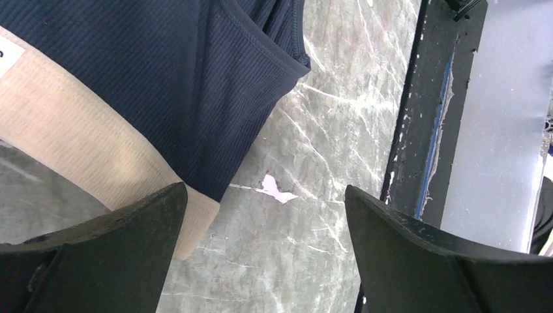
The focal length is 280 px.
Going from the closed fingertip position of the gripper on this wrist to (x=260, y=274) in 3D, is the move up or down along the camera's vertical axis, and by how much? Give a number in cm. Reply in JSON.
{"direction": "down", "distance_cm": 6.3}

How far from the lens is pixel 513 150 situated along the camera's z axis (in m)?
0.472

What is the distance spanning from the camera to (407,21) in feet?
0.870

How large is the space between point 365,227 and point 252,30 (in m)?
0.120

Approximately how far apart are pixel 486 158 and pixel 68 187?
1.597 feet

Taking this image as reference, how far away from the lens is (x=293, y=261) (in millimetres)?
211

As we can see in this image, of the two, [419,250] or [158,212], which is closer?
[419,250]

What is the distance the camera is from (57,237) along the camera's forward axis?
0.076 metres

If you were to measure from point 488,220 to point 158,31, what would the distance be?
1.676ft

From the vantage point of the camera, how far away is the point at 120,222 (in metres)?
0.091

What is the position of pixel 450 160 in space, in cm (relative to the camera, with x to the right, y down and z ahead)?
(21.0, 0.2, 33.4)

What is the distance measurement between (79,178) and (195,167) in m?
0.054

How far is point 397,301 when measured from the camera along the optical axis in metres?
0.086

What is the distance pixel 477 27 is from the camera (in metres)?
0.344

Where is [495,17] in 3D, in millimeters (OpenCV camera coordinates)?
(297, -189, 376)

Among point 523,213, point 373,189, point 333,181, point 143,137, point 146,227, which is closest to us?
point 146,227

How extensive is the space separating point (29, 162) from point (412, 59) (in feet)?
1.008

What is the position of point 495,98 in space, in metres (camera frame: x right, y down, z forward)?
(0.317, -0.087, 0.402)

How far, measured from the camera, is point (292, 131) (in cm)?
19.9

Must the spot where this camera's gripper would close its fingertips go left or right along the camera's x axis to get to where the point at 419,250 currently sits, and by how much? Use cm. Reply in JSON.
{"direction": "right", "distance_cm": 4.4}

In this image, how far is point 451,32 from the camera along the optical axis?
310 millimetres

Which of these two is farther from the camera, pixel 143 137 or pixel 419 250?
pixel 143 137

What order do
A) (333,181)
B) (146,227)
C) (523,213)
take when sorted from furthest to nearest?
(523,213), (333,181), (146,227)

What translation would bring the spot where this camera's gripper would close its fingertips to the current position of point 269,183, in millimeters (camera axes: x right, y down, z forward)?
(2, 0, 42)

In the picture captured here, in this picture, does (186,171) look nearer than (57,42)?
No

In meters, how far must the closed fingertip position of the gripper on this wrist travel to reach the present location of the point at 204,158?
0.039

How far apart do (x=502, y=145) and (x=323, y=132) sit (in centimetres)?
38.9
